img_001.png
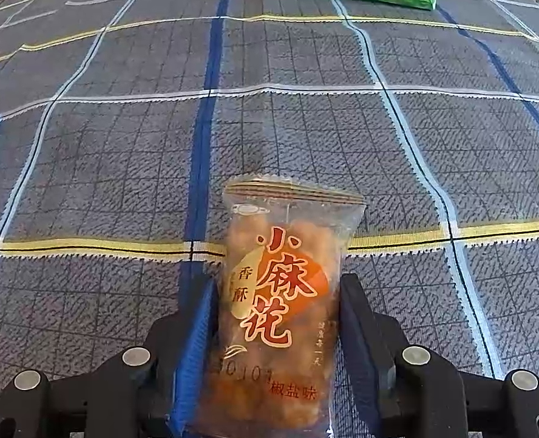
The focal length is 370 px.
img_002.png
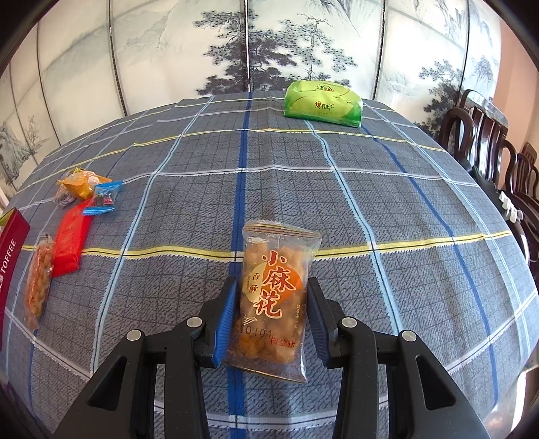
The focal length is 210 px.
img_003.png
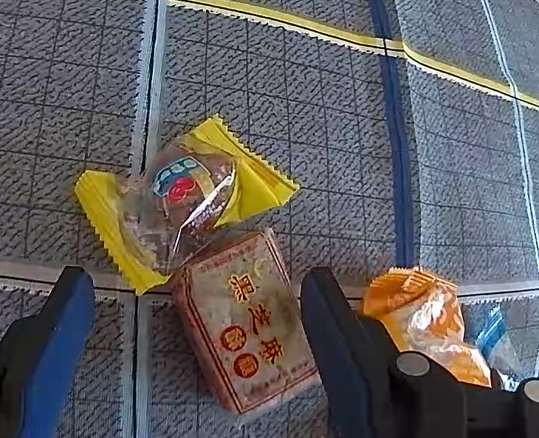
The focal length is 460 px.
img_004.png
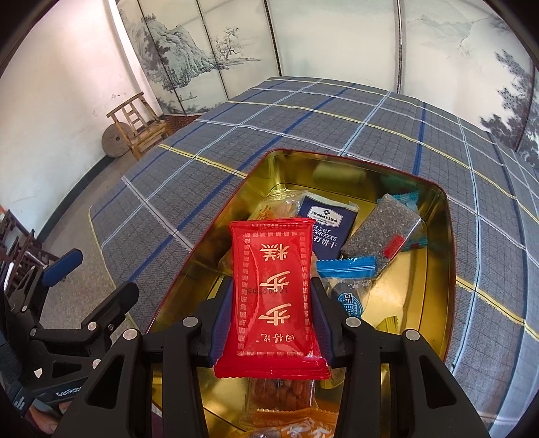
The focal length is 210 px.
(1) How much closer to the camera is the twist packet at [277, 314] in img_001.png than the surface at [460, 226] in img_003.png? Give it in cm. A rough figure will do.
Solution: 9 centimeters
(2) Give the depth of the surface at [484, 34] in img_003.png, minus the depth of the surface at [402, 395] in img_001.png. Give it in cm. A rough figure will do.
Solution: 17 centimeters
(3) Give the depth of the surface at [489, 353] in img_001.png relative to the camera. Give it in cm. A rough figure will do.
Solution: Around 11 centimeters
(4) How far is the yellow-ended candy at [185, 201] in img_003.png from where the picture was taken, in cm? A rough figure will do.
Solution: Around 12 centimeters
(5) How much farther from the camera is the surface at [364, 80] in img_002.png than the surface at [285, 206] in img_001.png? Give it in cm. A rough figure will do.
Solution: 44 centimeters
